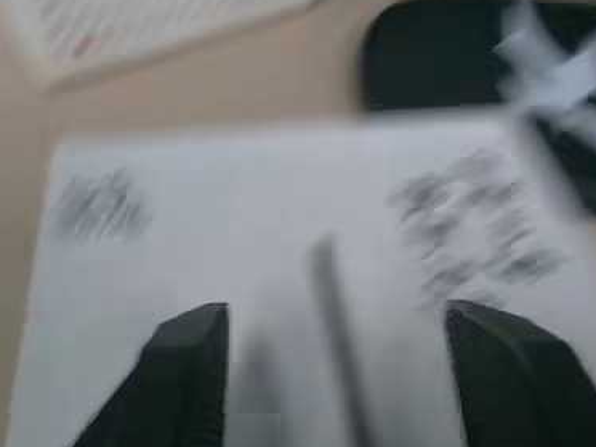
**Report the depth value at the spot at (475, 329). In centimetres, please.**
Somewhere near 9.9cm.

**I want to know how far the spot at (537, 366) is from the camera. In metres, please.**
The spot at (537, 366) sits about 0.075m away.

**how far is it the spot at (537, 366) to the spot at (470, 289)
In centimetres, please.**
It's about 5.7cm.

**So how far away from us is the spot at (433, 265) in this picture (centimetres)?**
It's about 13.2cm away.

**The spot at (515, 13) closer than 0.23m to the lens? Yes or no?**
no

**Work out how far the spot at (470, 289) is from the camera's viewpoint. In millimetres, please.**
Its depth is about 131mm.

